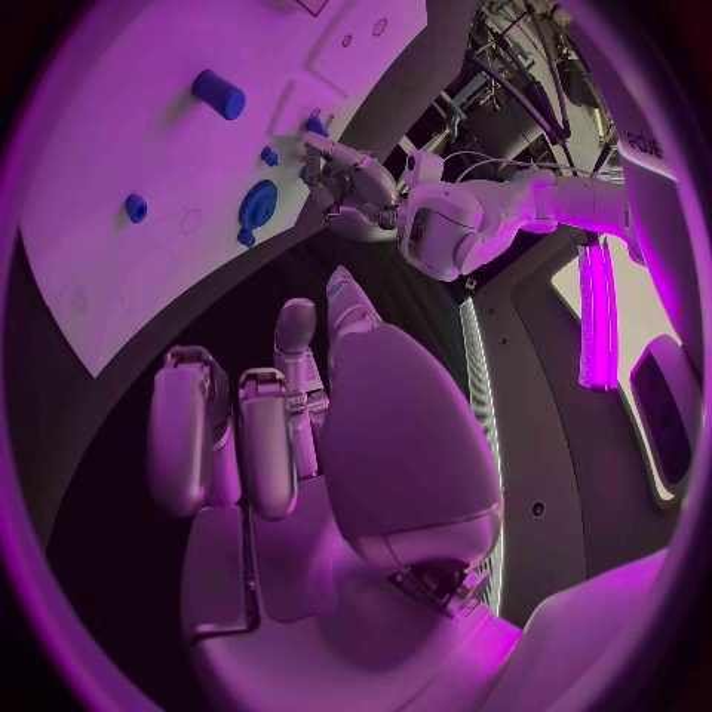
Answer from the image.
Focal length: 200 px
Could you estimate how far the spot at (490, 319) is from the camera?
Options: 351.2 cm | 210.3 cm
210.3 cm
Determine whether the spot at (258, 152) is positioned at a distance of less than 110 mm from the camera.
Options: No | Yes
No
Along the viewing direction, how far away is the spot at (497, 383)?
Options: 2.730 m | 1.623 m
1.623 m
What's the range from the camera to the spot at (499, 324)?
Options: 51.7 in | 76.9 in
76.9 in
